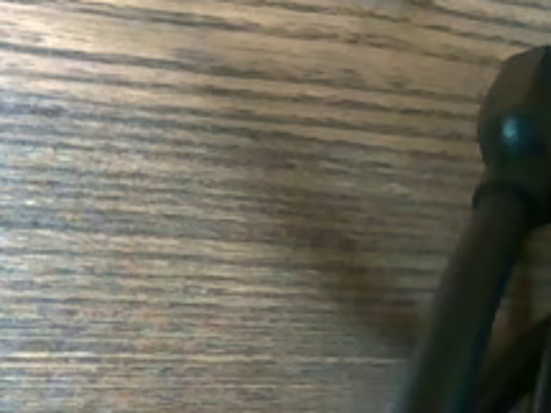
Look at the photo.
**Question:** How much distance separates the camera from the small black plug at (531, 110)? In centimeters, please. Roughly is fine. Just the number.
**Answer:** 9

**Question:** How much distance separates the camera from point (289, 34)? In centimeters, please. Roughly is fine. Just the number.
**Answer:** 12

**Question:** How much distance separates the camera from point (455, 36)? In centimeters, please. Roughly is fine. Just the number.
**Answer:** 12

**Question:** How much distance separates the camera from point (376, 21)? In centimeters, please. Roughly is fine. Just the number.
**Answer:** 12

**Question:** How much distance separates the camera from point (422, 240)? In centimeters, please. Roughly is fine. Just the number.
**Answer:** 12

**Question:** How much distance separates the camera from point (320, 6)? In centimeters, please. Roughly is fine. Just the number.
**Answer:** 12

